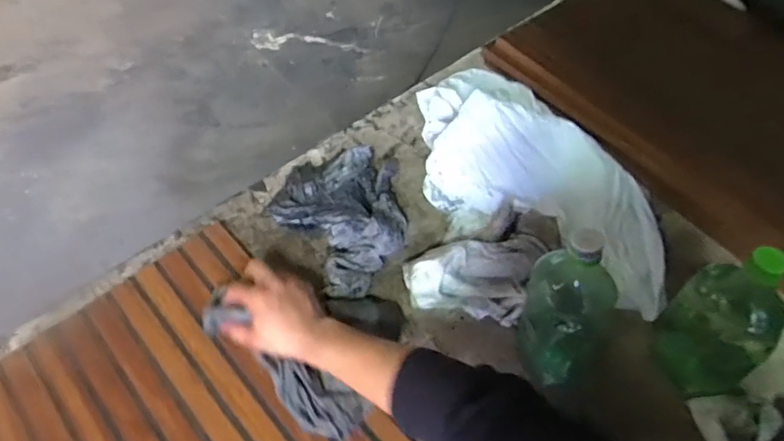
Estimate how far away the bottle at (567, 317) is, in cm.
54.0
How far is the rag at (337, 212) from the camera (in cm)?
69.2
